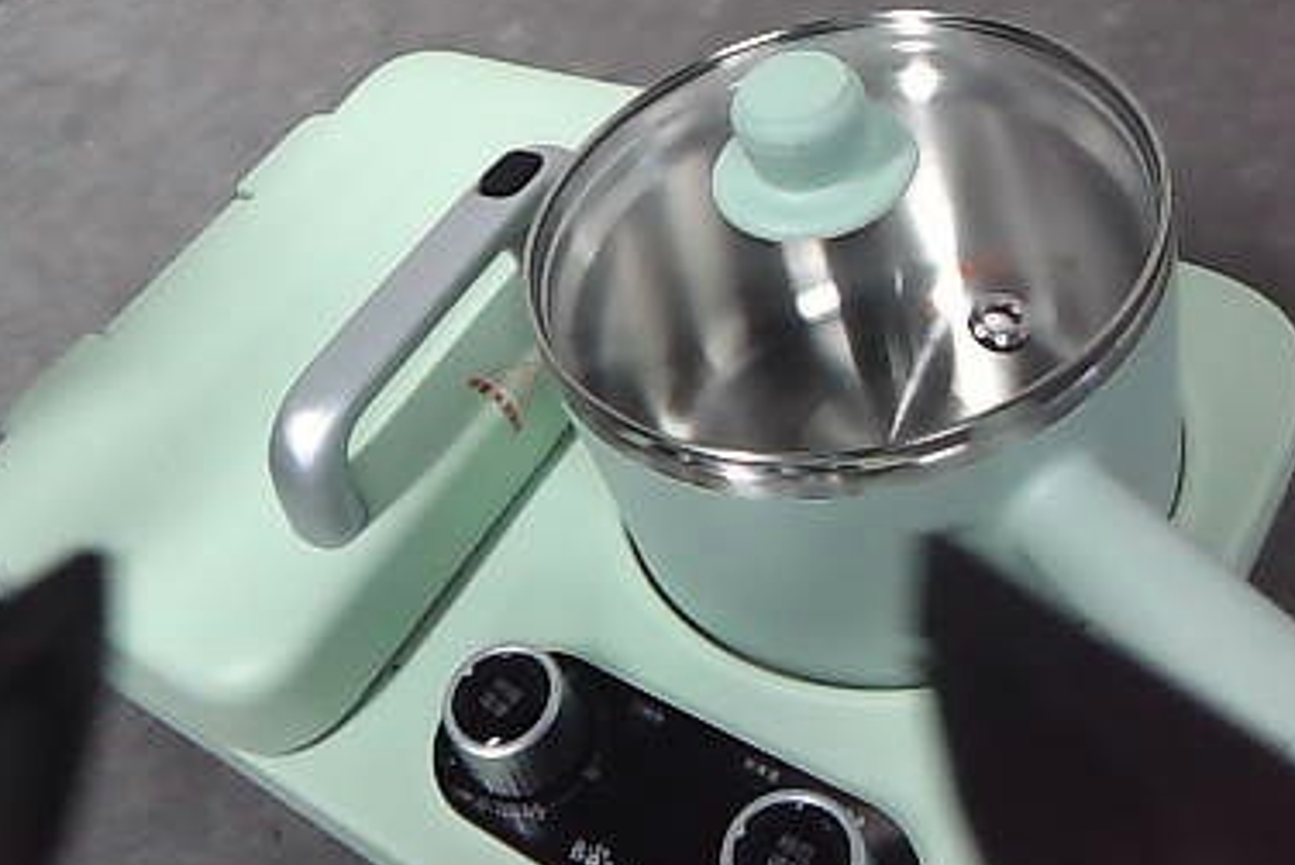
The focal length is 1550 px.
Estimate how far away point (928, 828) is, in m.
0.358
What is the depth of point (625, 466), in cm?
37.6
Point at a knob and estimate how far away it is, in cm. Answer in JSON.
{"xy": [797, 863], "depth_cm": 34.5}
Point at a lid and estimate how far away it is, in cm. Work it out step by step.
Pixel: (866, 242)
Endpoints: (530, 299), (1169, 193)
Size in the image = √((1169 − 530)² + (299 − 193)²) = 648 px
Actual size ≈ 15.4 cm
Depth = focal length × actual size / size in the image = 1550 × 15.4 / 648 = 36.8 cm
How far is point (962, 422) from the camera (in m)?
0.325
